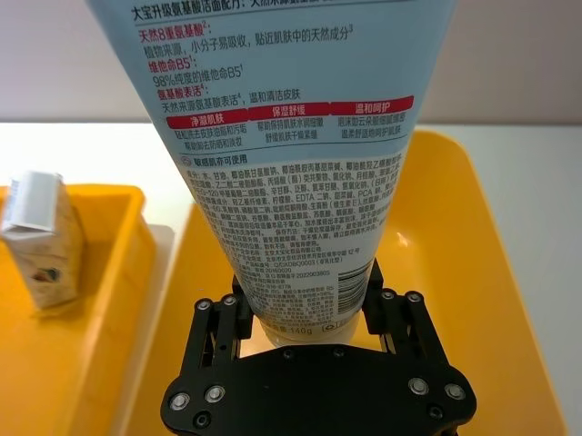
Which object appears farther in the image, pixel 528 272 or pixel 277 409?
pixel 528 272

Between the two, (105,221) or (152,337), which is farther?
(105,221)

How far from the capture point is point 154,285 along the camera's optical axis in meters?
0.33

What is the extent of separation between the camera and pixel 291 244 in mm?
105

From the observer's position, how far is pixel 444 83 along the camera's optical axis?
1.379ft

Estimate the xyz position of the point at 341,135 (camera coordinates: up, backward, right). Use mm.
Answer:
(18, -79, 11)

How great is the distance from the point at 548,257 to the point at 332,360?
1.161 feet

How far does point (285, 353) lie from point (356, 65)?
0.298 ft

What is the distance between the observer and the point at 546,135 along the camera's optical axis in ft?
1.53

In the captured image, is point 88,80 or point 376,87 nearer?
point 376,87

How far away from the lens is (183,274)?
0.23m

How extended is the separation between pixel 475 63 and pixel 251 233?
0.41 metres

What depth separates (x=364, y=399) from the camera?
0.10 meters

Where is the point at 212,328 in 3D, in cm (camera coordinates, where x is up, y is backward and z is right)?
(-4.5, -14.4, -3.2)

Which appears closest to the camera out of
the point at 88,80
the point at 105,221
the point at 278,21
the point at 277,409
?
the point at 278,21

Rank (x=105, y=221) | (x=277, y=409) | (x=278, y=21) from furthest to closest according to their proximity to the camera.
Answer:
(x=105, y=221)
(x=277, y=409)
(x=278, y=21)

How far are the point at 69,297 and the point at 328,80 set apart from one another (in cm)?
32.5

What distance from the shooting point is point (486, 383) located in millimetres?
234

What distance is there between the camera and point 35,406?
0.875 ft

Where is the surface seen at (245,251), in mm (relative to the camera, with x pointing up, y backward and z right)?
(-10, -109, -14)

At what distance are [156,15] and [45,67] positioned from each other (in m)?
0.46

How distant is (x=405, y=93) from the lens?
7.4 cm

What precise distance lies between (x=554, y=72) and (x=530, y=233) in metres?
0.19
